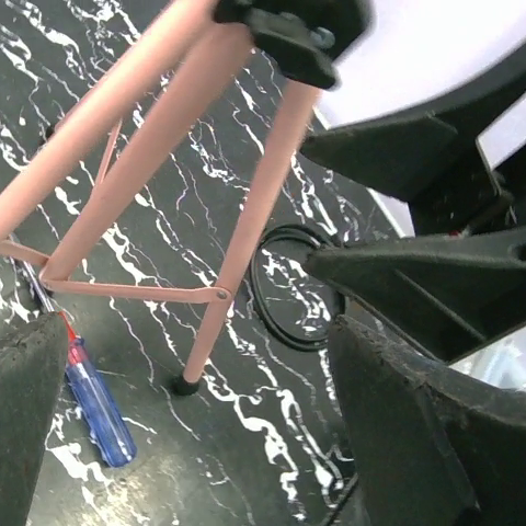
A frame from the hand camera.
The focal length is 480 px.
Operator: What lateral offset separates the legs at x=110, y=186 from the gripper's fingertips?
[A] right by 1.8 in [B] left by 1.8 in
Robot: [B] left by 1.8 in
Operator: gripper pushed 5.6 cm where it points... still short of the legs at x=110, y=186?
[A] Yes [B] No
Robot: [A] Yes
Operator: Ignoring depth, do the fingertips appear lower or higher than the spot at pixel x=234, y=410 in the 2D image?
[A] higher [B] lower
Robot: [A] higher
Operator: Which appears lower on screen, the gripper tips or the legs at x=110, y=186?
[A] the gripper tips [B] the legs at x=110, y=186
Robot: [A] the gripper tips
